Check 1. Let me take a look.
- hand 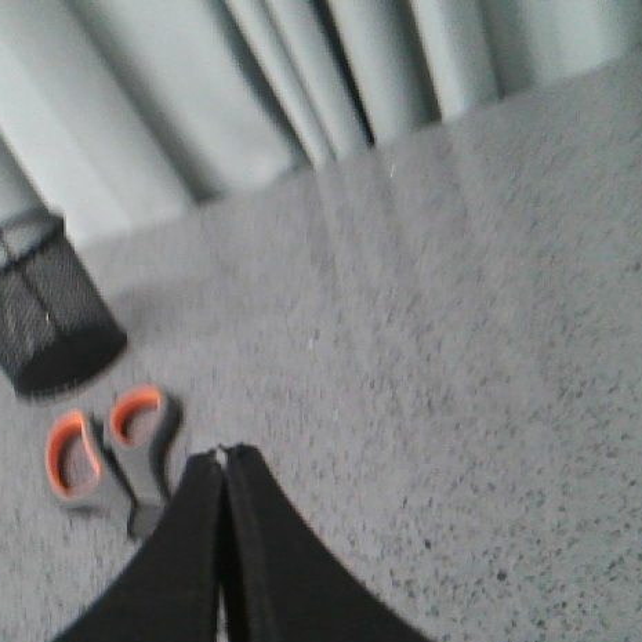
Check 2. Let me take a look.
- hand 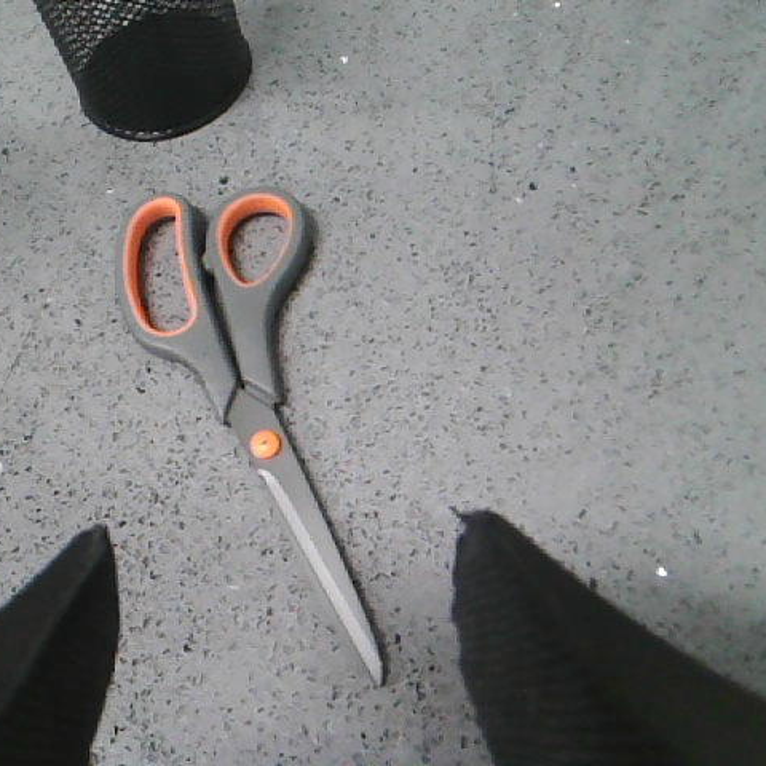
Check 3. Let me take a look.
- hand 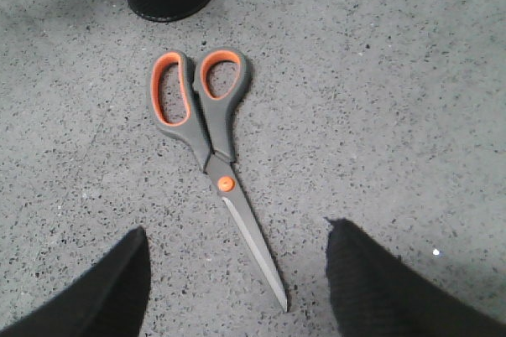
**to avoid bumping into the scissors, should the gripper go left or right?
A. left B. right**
B

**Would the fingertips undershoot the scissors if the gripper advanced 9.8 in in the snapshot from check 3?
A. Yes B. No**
B

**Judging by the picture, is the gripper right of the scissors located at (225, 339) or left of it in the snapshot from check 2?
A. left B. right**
B

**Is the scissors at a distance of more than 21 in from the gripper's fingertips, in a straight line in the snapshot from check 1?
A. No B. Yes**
A

